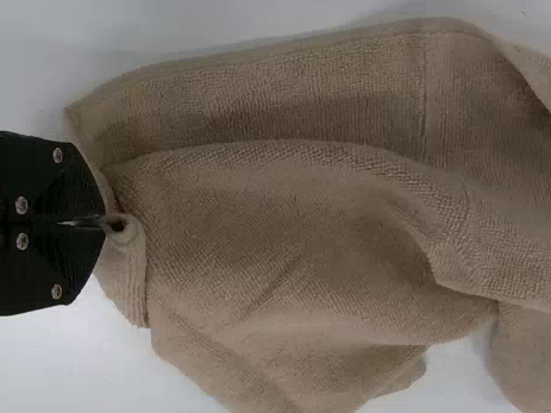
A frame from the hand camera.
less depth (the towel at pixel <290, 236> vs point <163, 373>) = towel at pixel <290, 236>
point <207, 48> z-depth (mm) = 231
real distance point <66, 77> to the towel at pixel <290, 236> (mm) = 141
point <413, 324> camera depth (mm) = 275
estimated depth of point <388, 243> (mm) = 265
